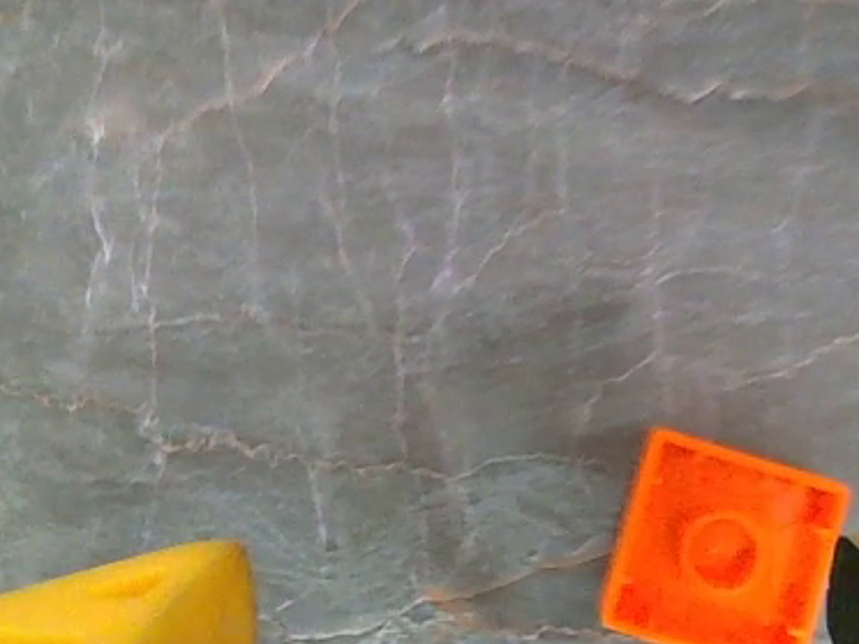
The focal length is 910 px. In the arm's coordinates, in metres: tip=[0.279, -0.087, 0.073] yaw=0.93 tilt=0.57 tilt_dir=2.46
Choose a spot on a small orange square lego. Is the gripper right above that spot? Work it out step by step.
Small orange square lego: at (726, 555)
Spot straight below the gripper: (524, 494)
Gap right in the picture ≈ 0.031 m
Gap up in the picture ≈ -0.008 m
Picture right, in the arm's axes = (cos(yaw), sin(yaw)) = (cos(0.93), sin(0.93)) = (0.598, 0.802)
Picture up, in the arm's axes = (-sin(yaw), cos(yaw)) = (-0.802, 0.598)
Move = gap right × picture right + gap up × picture up = 0.031 × (0.598, 0.802) + (-0.008) × (-0.802, 0.598) = (0.025, 0.020) m
Goal = tip + move = (0.279, -0.087) + (0.025, 0.020) = (0.304, -0.067) m
Length of the move = √(0.025² + 0.020²) = 0.032 m
Lined up (within 0.02 m)? 0.032 ≥ 0.02, so no
